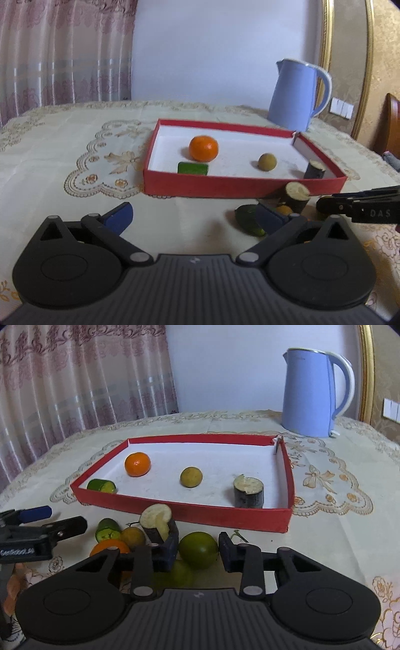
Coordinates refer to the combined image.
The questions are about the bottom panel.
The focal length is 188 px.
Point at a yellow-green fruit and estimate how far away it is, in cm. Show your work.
Pixel: (190, 477)
Opposite edges: (179, 477), (202, 477)
Span in pixels = 202 - 179 = 23 px
Physical span ≈ 3.2 cm
Distance = focal length * physical span / span in pixels = 188 * 3.2 / 23 = 26.2 cm
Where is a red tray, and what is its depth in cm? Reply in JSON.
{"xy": [225, 516], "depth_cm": 18.8}
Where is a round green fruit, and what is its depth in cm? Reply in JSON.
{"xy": [198, 553], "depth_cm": 13.1}
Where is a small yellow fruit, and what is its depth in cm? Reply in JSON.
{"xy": [132, 537], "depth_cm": 17.8}
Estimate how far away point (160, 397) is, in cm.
125.3
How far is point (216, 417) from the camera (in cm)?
55.9
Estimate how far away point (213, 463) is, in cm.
31.6
